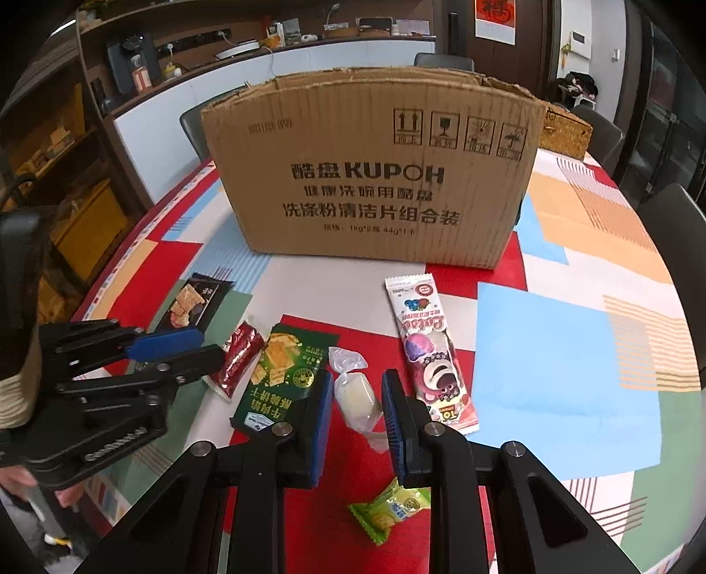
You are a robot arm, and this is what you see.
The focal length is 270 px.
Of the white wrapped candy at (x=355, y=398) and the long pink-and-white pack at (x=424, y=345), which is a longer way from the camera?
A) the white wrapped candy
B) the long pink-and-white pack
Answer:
B)
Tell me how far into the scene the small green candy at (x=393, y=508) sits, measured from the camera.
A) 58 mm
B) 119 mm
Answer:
B)
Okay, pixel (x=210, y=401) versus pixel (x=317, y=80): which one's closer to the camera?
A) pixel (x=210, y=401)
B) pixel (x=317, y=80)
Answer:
A)
